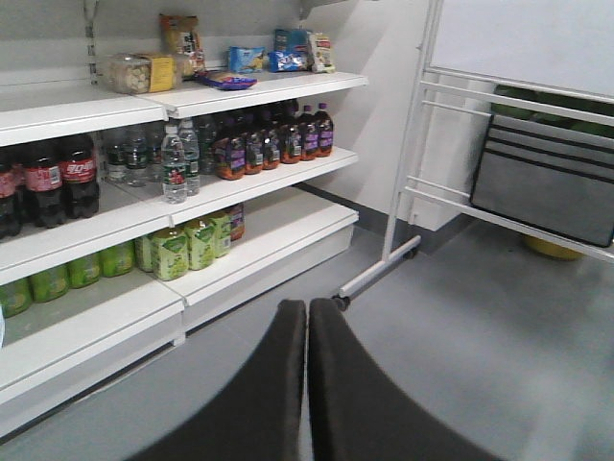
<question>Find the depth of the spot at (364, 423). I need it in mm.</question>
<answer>67 mm.</answer>
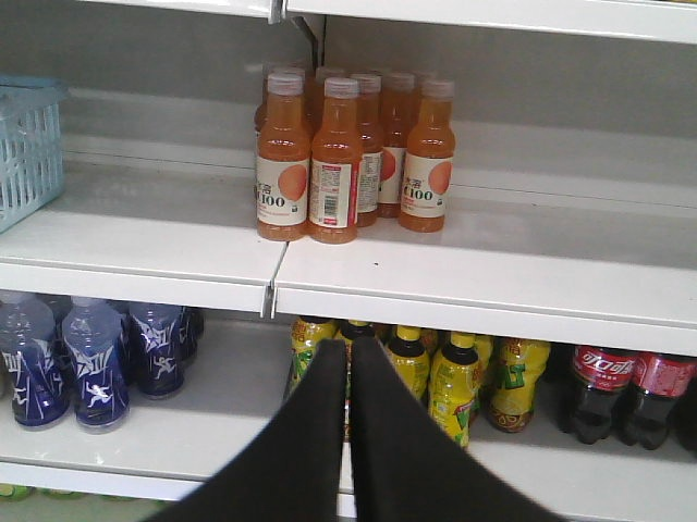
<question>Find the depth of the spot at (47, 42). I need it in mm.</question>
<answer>828 mm.</answer>
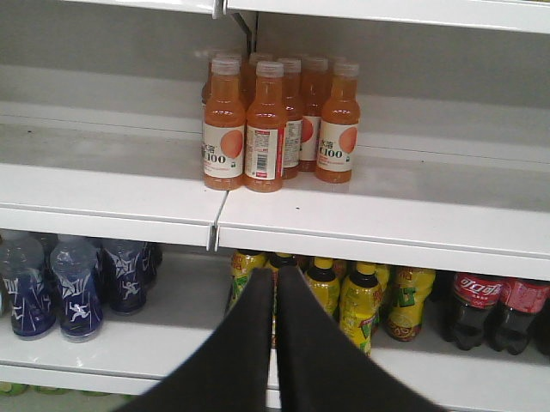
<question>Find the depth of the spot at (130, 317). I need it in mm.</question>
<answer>830 mm.</answer>
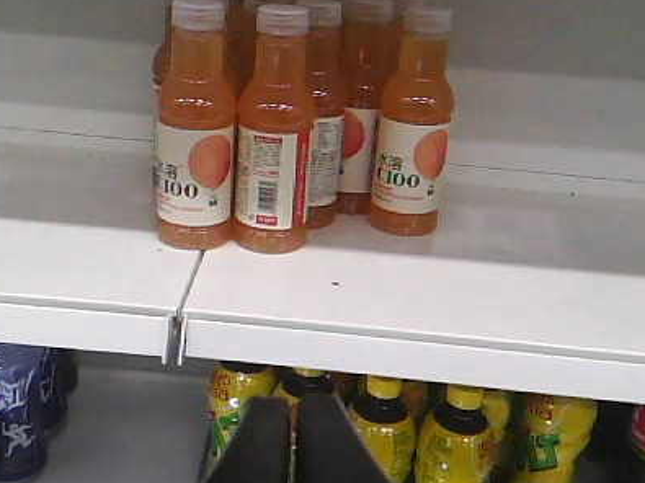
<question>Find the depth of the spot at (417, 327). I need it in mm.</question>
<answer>588 mm.</answer>
